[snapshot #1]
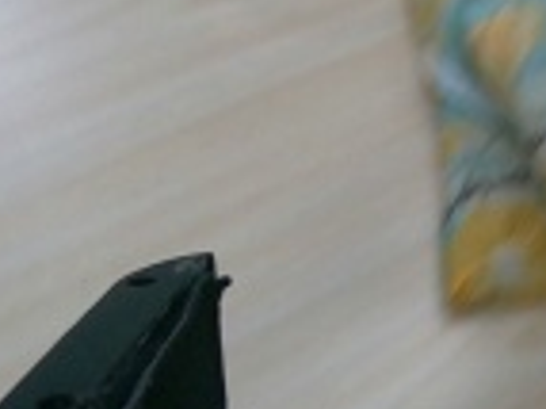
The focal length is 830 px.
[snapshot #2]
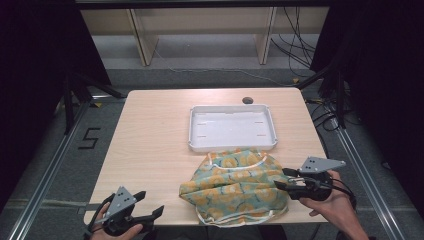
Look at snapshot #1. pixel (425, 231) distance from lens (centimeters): 24.1
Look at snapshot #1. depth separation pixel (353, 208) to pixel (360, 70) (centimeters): 3.8
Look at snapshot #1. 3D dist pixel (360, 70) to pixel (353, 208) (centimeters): 6.1
